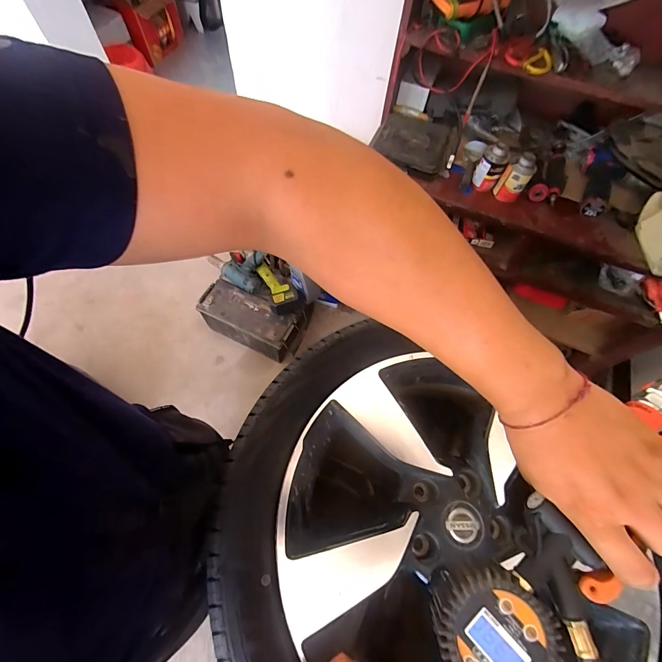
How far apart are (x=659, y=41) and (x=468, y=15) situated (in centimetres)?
46.7

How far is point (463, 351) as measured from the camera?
0.728 ft

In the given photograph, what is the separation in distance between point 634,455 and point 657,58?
3.628 feet

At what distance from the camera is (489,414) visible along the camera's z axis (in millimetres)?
505

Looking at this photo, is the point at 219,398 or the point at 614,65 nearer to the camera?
the point at 614,65

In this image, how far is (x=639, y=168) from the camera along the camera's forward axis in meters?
0.616

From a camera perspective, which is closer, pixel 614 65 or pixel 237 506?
pixel 237 506

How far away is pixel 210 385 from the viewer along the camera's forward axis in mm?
1492

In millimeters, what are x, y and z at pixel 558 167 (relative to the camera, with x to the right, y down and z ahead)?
(614, -441, 898)

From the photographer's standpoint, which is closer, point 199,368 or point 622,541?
point 622,541

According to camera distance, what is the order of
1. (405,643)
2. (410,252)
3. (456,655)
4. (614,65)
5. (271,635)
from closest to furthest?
(410,252)
(456,655)
(271,635)
(405,643)
(614,65)

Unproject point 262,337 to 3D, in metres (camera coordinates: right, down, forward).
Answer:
(-0.270, 0.026, 1.312)

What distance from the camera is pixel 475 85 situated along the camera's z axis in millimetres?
849

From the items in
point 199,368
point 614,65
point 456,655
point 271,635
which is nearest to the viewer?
point 456,655

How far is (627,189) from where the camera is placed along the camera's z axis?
924mm

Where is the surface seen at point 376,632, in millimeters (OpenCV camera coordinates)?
(74, 499, 551)

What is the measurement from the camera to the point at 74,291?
5.440 ft

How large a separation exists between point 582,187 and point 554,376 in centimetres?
96.7

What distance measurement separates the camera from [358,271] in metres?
0.199

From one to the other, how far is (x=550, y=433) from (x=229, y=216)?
0.819ft

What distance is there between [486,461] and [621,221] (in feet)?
2.621

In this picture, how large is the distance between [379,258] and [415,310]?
4.4 centimetres

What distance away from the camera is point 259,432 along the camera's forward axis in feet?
1.540
